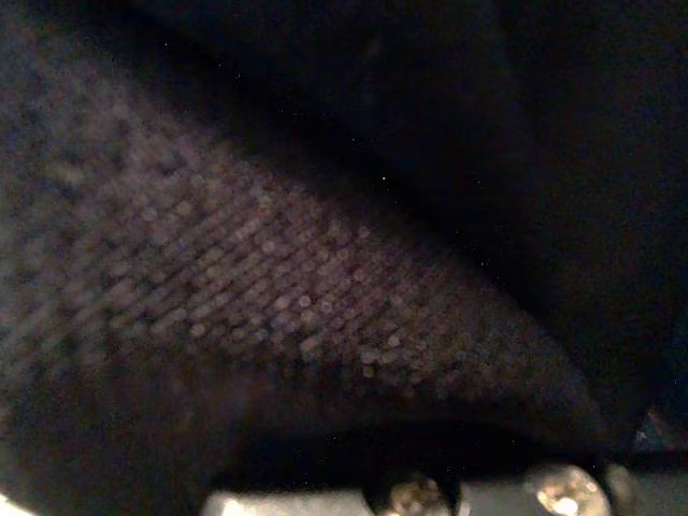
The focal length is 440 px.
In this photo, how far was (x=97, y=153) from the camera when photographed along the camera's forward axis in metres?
0.07

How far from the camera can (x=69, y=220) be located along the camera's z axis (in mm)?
73

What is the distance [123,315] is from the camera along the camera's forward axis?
0.07m

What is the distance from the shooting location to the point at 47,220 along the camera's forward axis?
72 millimetres

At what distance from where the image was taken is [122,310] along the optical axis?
0.07m

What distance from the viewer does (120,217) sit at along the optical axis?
0.07 metres

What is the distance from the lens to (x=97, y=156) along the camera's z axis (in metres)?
0.07

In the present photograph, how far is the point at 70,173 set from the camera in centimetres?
7.2

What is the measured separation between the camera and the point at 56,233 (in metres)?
0.07
